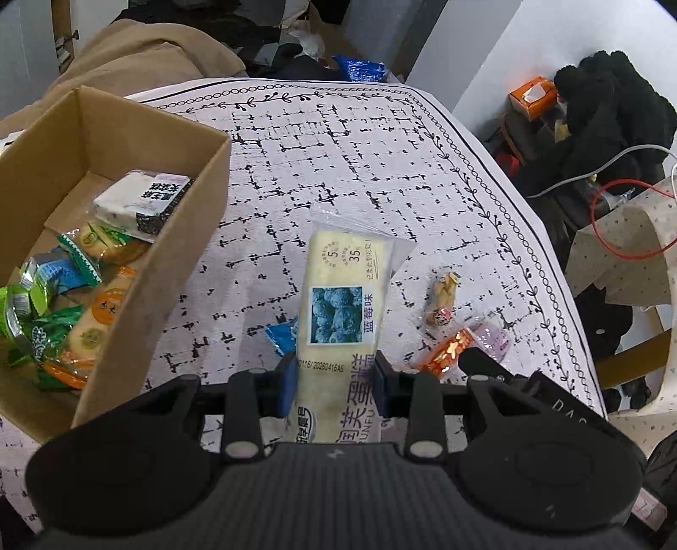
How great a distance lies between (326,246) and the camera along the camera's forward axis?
0.140m

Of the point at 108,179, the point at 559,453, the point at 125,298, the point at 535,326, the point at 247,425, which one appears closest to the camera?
the point at 559,453

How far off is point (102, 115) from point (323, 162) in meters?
0.217

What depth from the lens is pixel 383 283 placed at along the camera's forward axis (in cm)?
13.8

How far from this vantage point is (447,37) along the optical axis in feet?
2.087

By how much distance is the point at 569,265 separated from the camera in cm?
59.2

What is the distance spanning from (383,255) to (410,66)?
130.4 cm

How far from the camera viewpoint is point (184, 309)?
0.693ft

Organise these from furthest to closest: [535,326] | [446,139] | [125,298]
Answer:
[446,139] > [535,326] > [125,298]

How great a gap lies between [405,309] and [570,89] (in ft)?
2.605

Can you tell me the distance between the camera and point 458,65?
25.48 inches

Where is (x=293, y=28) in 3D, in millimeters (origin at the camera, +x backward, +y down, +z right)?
(-1316, -1410, -226)

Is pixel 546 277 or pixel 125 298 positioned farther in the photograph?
pixel 546 277

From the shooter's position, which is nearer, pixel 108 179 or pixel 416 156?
pixel 108 179

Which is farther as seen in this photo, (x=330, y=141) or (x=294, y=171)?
(x=330, y=141)

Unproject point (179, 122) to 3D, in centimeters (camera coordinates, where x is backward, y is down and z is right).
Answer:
(-16.6, -10.2, -10.0)

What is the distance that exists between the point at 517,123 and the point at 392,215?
0.708m

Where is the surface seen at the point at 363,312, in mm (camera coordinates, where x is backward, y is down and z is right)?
(-135, 13, 13)

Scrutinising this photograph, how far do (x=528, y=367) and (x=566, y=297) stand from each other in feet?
0.438

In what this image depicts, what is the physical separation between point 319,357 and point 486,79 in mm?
858

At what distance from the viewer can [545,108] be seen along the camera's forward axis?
0.646m

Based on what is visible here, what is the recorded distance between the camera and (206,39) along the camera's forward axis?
1.805ft

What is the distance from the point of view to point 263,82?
1.113 ft
